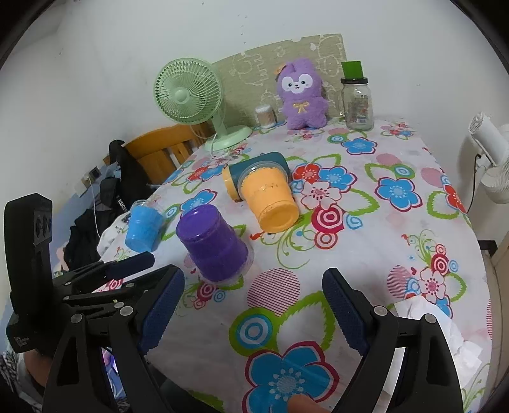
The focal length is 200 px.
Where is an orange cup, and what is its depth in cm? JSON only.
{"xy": [264, 187], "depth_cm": 24.9}
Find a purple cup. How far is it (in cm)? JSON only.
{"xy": [219, 254], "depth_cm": 20.6}
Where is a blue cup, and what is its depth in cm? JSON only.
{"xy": [145, 221], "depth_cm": 31.7}
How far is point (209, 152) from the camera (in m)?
0.610
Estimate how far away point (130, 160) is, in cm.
90.8
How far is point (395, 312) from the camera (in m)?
0.136
